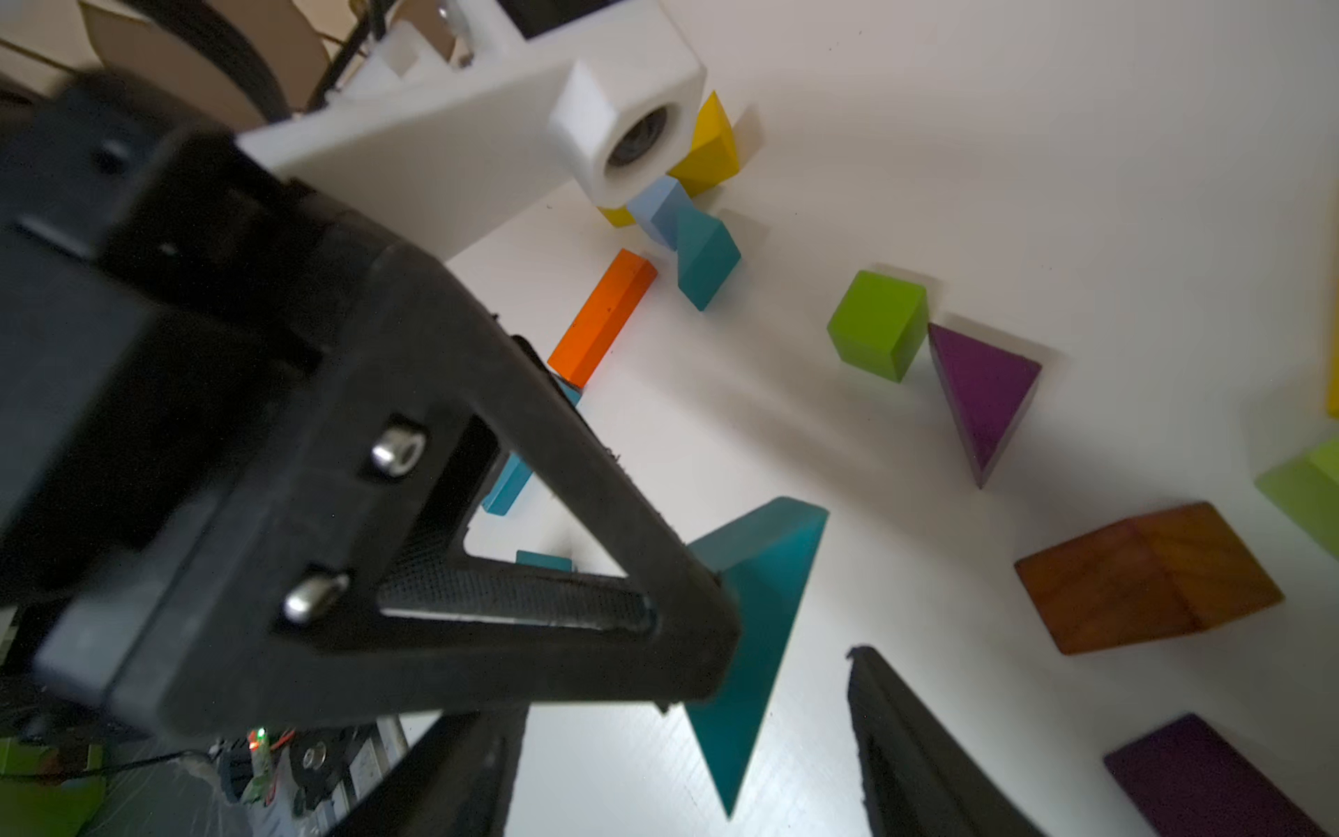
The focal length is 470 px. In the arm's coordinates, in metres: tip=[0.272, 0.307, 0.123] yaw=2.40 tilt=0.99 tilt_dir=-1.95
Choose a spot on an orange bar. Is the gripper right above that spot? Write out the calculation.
Orange bar: at (616, 298)
Going straight down, the gripper lands at: (820, 662)
Offset right in the image ~ -0.103 m
Offset up in the image ~ 0.194 m
Image right, in the arm's axes = (cos(yaw), sin(yaw)) = (cos(2.40), sin(2.40)) = (-0.737, 0.675)
Image up, in the arm's axes = (-sin(yaw), cos(yaw)) = (-0.675, -0.737)
Move = offset right * image right + offset up * image up = -0.103 * (-0.737, 0.675) + 0.194 * (-0.675, -0.737) = (-0.055, -0.213) m
Goal = tip + move = (0.272, 0.307) + (-0.055, -0.213) = (0.217, 0.094) m
Distance to move = sqrt((-0.055)**2 + (-0.213)**2) = 0.220 m
Lined up (within 0.02 m)? 0.220 >= 0.02, so no
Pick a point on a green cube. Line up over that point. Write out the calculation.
Green cube: at (881, 318)
Going straight down, the gripper lands at: (820, 662)
Offset right in the image ~ 0.046 m
Offset up in the image ~ 0.120 m
Image right, in the arm's axes = (cos(yaw), sin(yaw)) = (cos(2.40), sin(2.40)) = (-0.737, 0.675)
Image up, in the arm's axes = (-sin(yaw), cos(yaw)) = (-0.675, -0.737)
Move = offset right * image right + offset up * image up = 0.046 * (-0.737, 0.675) + 0.120 * (-0.675, -0.737) = (-0.115, -0.057) m
Goal = tip + move = (0.272, 0.307) + (-0.115, -0.057) = (0.157, 0.250) m
Distance to move = sqrt((-0.115)**2 + (-0.057)**2) = 0.128 m
Lined up to begin with (within 0.02 m)? 0.128 >= 0.02, so no
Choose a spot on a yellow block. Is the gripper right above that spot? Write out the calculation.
Yellow block: at (708, 167)
Going straight down, the gripper lands at: (820, 662)
Offset right in the image ~ -0.036 m
Offset up in the image ~ 0.264 m
Image right, in the arm's axes = (cos(yaw), sin(yaw)) = (cos(2.40), sin(2.40)) = (-0.737, 0.675)
Image up, in the arm's axes = (-sin(yaw), cos(yaw)) = (-0.675, -0.737)
Move = offset right * image right + offset up * image up = -0.036 * (-0.737, 0.675) + 0.264 * (-0.675, -0.737) = (-0.152, -0.219) m
Goal = tip + move = (0.272, 0.307) + (-0.152, -0.219) = (0.120, 0.088) m
Distance to move = sqrt((-0.152)**2 + (-0.219)**2) = 0.267 m
Lined up (within 0.02 m)? 0.267 >= 0.02, so no
